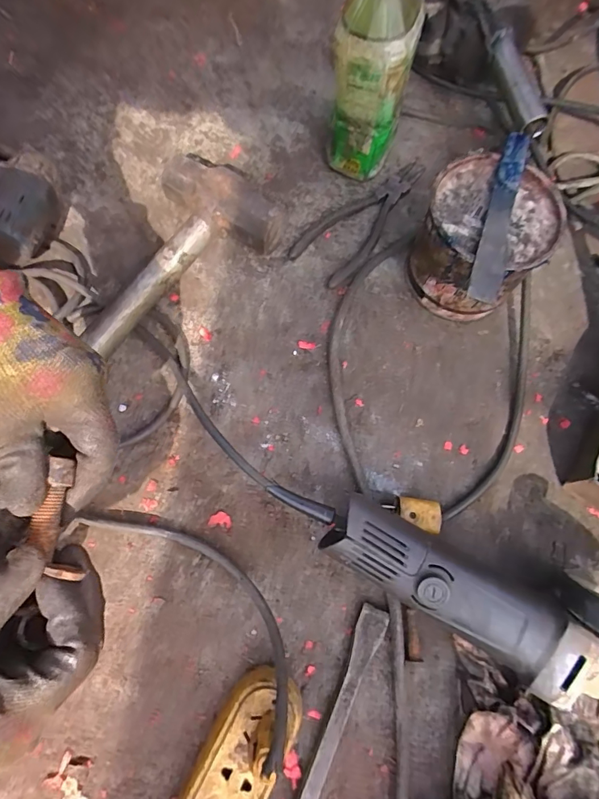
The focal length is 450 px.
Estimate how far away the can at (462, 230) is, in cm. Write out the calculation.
Opposite edges: (499, 154), (442, 318)
Actual span parallel to the image plane: about 17.2 cm
Apparent span = sqrt((499 - 442)^2 + (318 - 154)^2) = 174 px
Depth = focal length * actual span / apparent span = 450 * 17.2 / 174 = 44.5 cm
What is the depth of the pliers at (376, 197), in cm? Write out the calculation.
Opposite edges: (288, 260), (423, 166)
Actual span parallel to the image plane: about 18.7 cm
Apparent span = sqrt((423 - 288)^2 + (260 - 166)^2) = 165 px
Depth = focal length * actual span / apparent span = 450 * 18.7 / 165 = 51.0 cm
